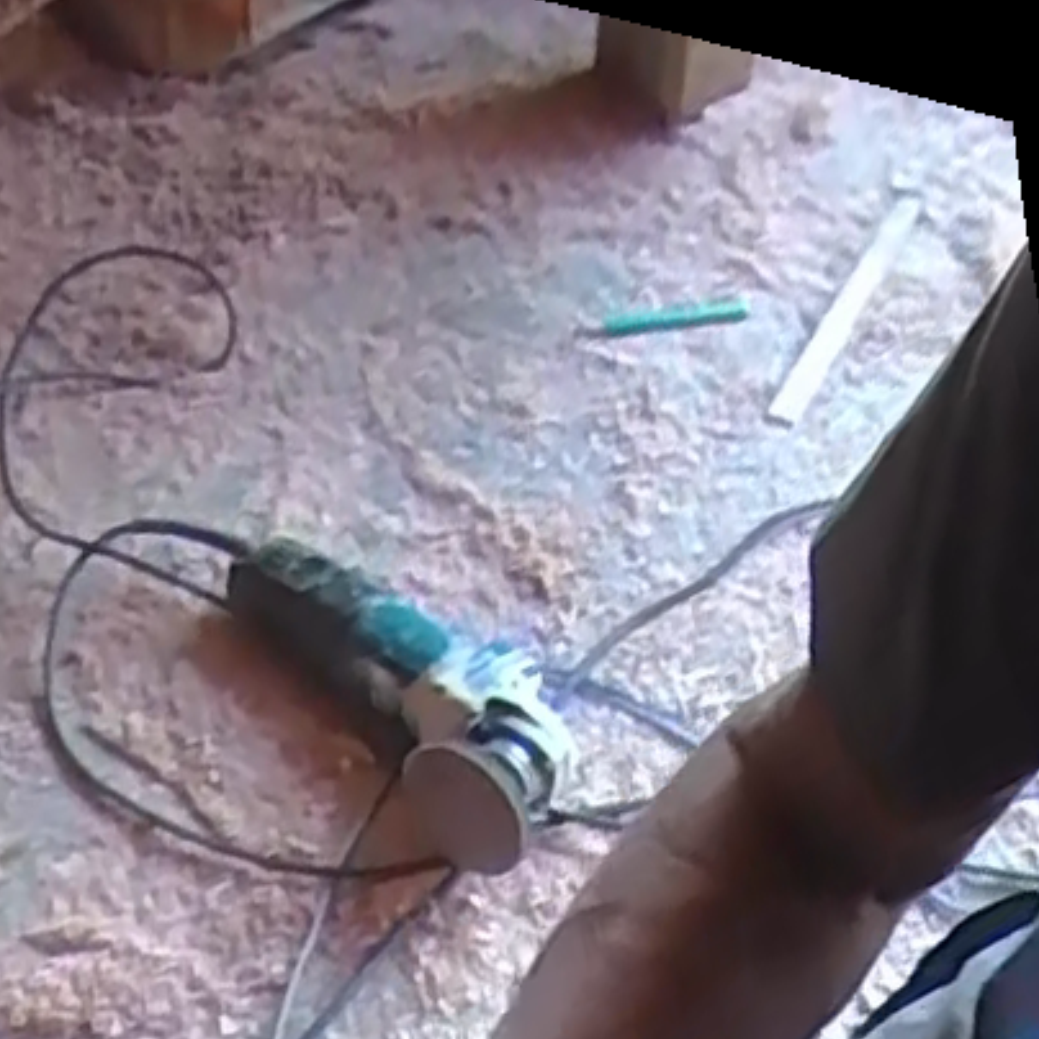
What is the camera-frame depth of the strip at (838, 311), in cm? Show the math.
Opposite edges: (916, 196), (778, 422)
Actual size across the line of sight ≈ 21.5 cm
Size in pixels = √((916 − 778)² + (422 − 196)²) = 265 px
Focal length ≈ 1560 px
Depth = focal length × actual size ÷ size in pixels = 1560 × 21.5 ÷ 265 = 126.6 cm
